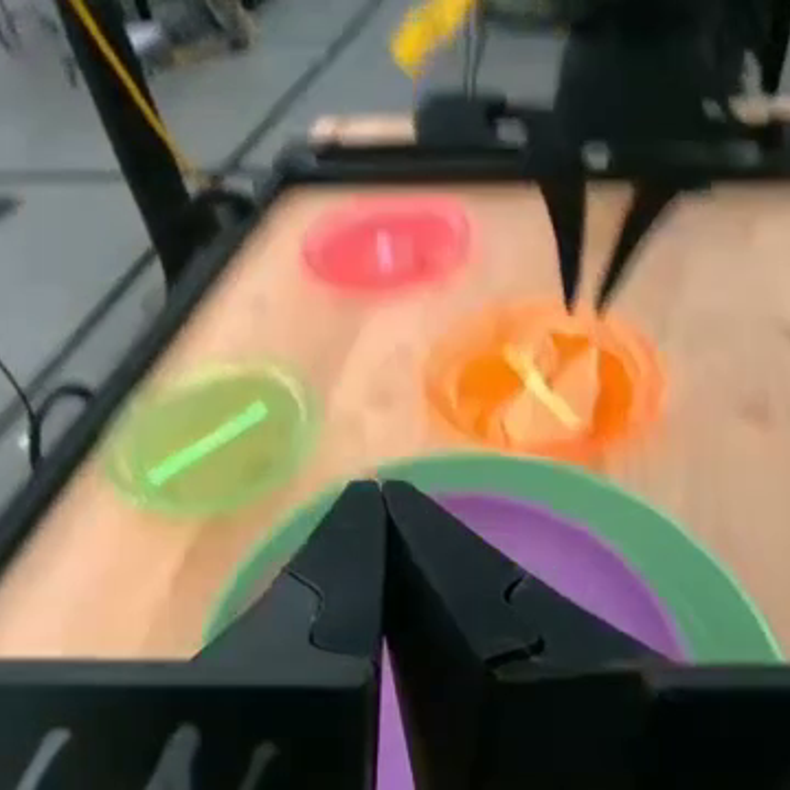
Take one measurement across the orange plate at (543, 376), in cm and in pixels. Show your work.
Real size ~ 16.0 cm
Opposite edges: (429, 358), (661, 397)
Size in the image = sqrt((661 - 429)**2 + (397 - 358)**2) = 235 px
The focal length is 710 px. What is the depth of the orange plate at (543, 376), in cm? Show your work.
Distance = focal length * real size / size in the image = 710 * 16.0 / 235 = 48.3 cm
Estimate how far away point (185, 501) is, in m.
0.475
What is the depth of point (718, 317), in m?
0.510
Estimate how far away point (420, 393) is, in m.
0.511
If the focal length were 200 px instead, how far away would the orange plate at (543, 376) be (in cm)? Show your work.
Distance = focal length * real size / size in the image = 200 * 16.0 / 235 = 13.6 cm
